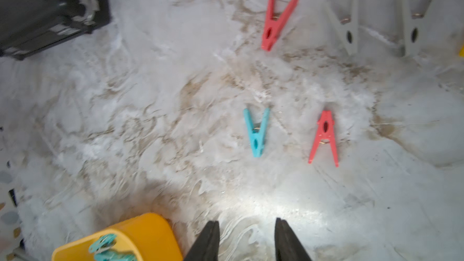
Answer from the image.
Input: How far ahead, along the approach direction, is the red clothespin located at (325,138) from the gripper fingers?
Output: 9.5 cm
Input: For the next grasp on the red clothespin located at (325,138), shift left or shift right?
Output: Right
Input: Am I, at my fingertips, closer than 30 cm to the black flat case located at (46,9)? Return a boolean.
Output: False
